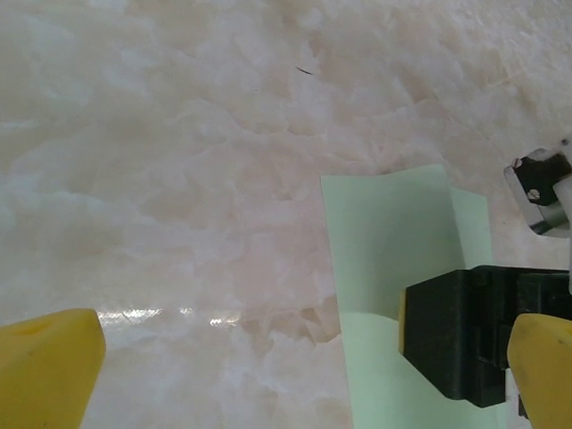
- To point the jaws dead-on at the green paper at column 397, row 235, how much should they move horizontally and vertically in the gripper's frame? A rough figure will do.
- It's 6 cm right and 9 cm down.
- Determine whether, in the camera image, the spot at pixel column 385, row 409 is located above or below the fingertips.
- The spot at pixel column 385, row 409 appears below the fingertips in the camera image.
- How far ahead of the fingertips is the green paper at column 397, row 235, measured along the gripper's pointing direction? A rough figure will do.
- About 17 cm along the axis.
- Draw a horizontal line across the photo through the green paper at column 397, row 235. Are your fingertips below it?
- Yes.
